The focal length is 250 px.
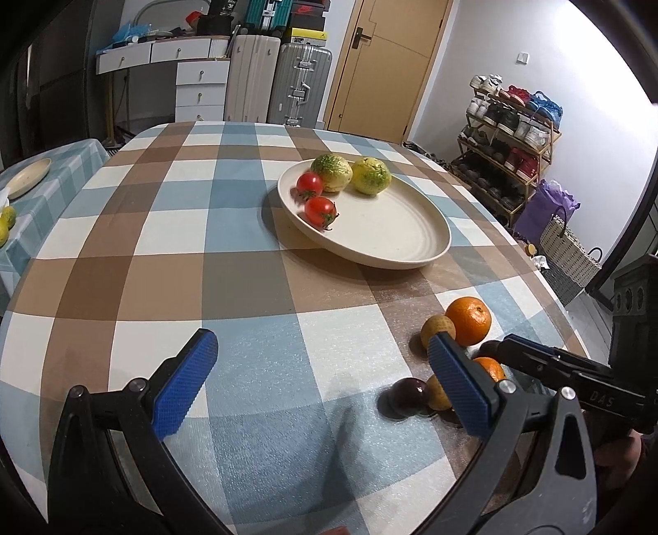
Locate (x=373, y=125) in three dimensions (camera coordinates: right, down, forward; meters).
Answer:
(0.507, -1.321, 2.257)

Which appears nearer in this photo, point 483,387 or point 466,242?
point 483,387

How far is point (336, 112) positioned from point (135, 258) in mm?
2357

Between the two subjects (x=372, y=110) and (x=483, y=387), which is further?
(x=372, y=110)

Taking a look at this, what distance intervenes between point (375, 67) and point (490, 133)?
119.8cm

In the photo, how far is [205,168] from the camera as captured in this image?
11.73 inches

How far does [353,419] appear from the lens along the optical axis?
12.6cm

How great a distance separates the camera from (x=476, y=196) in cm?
150.3

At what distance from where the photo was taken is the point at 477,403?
0.061 meters

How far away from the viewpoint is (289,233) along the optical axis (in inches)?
9.31

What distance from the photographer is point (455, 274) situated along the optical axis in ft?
0.823

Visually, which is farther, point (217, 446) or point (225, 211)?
point (225, 211)

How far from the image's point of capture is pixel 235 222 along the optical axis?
230mm

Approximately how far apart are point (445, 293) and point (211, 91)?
173.2cm

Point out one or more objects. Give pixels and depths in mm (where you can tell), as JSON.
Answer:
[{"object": "checked table", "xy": [230, 280], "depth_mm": 181}, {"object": "side table", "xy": [37, 181]}, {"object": "cream plate", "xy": [395, 239], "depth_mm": 265}, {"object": "shoe rack", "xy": [510, 140]}]

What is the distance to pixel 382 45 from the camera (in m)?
1.628

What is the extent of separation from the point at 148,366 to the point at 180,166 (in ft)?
0.903

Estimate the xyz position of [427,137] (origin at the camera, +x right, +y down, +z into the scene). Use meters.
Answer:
(1.067, -1.226, 2.222)
